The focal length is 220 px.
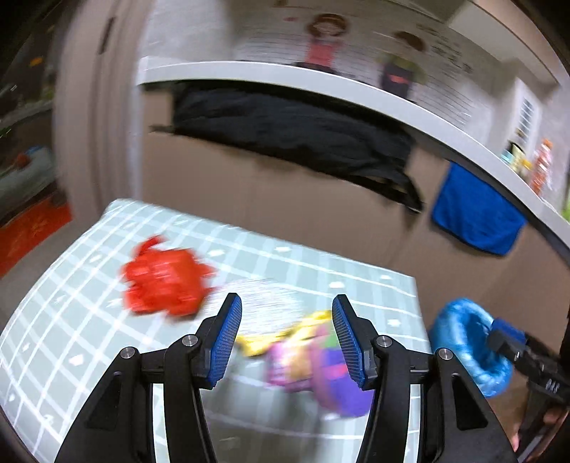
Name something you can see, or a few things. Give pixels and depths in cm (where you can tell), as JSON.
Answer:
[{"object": "black cloth", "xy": [292, 132], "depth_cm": 46.2}, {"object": "green checked tablecloth", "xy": [71, 321]}, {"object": "red mat", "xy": [32, 232]}, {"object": "crumpled red wrapper", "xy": [164, 281], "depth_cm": 20.0}, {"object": "bin", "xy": [470, 346]}, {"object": "white ledge", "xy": [321, 82], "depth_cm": 38.0}]

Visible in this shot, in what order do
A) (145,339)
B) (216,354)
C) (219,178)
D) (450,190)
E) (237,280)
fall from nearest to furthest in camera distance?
(216,354), (145,339), (237,280), (450,190), (219,178)

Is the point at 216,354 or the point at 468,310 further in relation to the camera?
the point at 468,310

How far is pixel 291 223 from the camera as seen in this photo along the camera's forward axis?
607 millimetres

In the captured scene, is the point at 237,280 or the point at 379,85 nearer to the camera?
the point at 237,280

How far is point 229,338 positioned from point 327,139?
1.534 feet

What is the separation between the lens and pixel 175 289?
0.671 ft

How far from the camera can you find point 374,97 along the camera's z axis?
36.4 cm

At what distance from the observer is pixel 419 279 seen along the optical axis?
1.855 feet

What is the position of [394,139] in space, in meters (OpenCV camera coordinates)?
(0.245, -0.228, 0.413)

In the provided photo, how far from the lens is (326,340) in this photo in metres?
0.18

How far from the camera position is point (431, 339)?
348 millimetres

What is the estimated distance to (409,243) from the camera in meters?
0.52

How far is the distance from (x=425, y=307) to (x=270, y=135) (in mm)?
710

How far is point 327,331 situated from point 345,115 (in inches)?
17.43

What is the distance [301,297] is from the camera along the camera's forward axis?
0.975ft

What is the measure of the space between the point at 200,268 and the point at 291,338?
130mm

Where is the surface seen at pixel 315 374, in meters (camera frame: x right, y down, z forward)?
(0.027, 0.120, 0.169)
